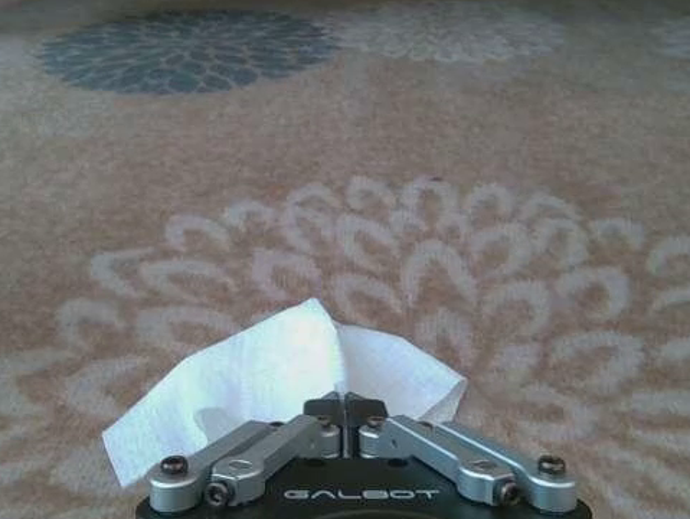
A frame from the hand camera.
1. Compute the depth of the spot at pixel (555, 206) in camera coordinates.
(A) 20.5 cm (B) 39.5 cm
(B) 39.5 cm
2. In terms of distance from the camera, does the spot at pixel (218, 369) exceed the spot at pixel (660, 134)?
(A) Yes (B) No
(B) No
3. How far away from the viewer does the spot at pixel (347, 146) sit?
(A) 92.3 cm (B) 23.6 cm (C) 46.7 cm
(C) 46.7 cm
